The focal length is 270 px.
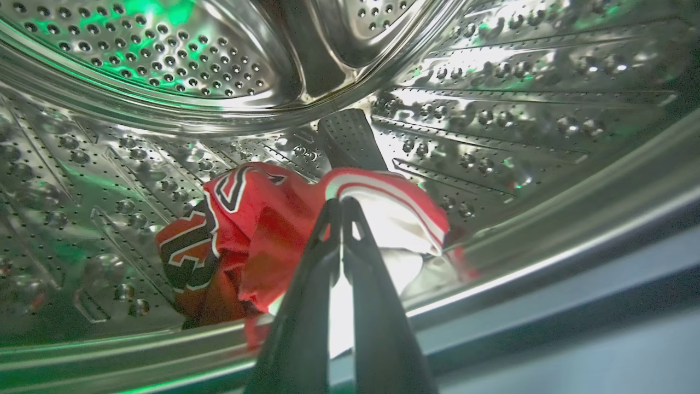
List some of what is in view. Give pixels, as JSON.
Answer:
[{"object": "jersey", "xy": [246, 230]}, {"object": "drum lip", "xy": [136, 339]}]

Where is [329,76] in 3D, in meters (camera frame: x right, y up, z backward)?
(-0.024, 0.148, -0.351)

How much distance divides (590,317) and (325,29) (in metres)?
0.339

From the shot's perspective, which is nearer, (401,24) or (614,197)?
(614,197)

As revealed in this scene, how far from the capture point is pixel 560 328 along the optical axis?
115 mm

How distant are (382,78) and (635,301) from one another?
1.049 feet

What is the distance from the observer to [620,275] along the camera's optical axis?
0.108 m

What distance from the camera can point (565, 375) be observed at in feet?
0.349

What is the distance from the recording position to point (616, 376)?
0.317 feet

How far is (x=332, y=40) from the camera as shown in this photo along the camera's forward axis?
0.321m

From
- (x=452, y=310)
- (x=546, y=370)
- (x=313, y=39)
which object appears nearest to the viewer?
(x=546, y=370)

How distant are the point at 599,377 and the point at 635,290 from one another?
38 mm

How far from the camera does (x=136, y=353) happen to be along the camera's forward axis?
0.379 ft

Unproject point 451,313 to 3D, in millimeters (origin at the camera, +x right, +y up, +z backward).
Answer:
(54, -65, -140)

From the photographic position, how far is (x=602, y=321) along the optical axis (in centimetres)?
10.6

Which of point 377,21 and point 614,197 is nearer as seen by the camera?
point 614,197

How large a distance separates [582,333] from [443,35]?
31.2cm

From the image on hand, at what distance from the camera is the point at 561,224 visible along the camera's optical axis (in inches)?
5.40
